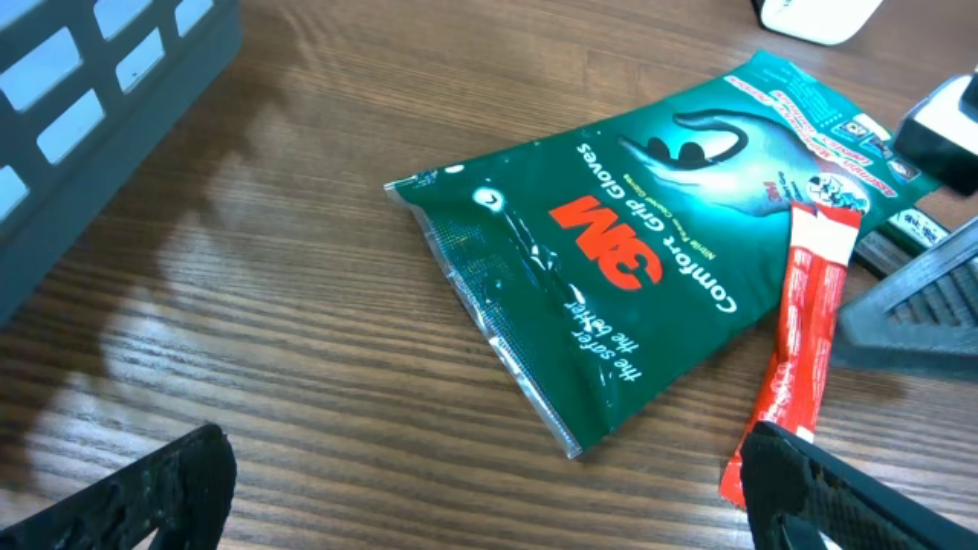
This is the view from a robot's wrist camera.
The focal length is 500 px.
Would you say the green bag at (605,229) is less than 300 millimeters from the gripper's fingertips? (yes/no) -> Yes
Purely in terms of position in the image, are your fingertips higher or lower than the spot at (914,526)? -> Higher
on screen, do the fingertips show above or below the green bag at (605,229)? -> Below
